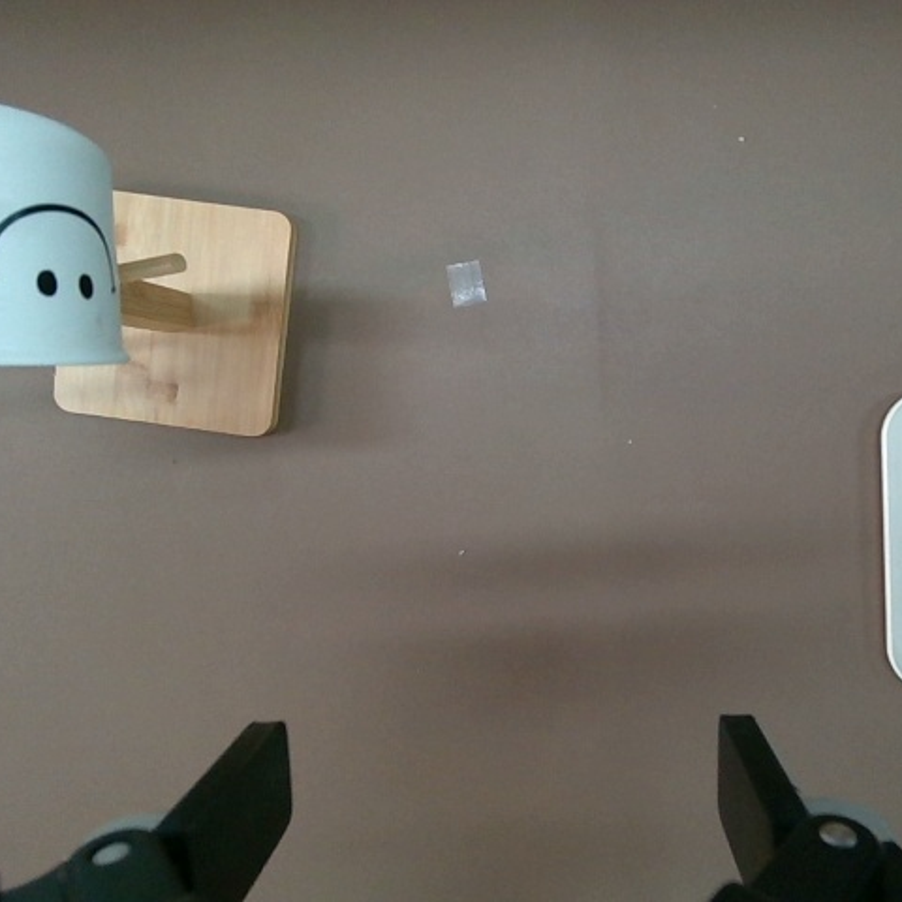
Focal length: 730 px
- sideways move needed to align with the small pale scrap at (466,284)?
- 5.3 centimetres to the left
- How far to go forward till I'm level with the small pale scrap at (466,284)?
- 36.9 centimetres
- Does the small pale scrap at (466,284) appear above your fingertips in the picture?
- yes
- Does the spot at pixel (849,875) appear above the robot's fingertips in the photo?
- no
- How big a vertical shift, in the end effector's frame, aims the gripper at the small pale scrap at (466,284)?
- 15.5 centimetres up
